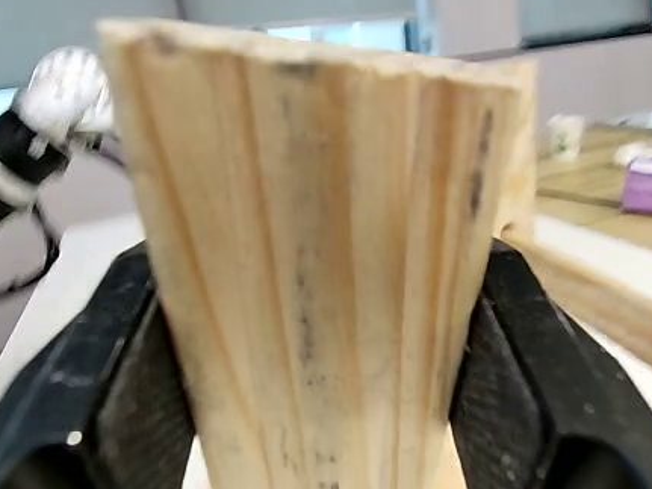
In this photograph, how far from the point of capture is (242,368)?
0.07 meters

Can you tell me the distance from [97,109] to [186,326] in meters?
0.31

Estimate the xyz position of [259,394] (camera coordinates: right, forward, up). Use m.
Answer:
(-0.010, 0.068, -0.022)

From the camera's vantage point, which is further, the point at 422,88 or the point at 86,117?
the point at 86,117

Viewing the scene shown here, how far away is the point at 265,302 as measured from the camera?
6.1 centimetres

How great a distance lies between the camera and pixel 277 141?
0.174 ft

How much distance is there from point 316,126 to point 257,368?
0.04 m

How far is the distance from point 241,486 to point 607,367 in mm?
58

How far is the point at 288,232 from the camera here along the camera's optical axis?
5.7 centimetres

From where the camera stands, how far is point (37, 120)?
0.31 m

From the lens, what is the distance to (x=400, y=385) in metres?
0.07

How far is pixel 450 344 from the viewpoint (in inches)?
2.64

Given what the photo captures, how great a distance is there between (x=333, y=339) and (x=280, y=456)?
2.4cm

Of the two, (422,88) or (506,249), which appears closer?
(422,88)

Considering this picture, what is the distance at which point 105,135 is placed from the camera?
13.07 inches

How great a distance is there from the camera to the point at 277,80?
0.167 ft

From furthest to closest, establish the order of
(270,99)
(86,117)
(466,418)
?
(86,117), (466,418), (270,99)

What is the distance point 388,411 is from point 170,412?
0.03m

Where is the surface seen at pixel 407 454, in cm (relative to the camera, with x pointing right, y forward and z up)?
(1.3, 7.5, -3.3)

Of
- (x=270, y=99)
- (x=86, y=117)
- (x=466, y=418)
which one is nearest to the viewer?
(x=270, y=99)

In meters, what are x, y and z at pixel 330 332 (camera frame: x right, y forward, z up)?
(0.001, 0.063, -0.012)

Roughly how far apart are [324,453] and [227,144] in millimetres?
50

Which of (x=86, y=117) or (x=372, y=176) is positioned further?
(x=86, y=117)
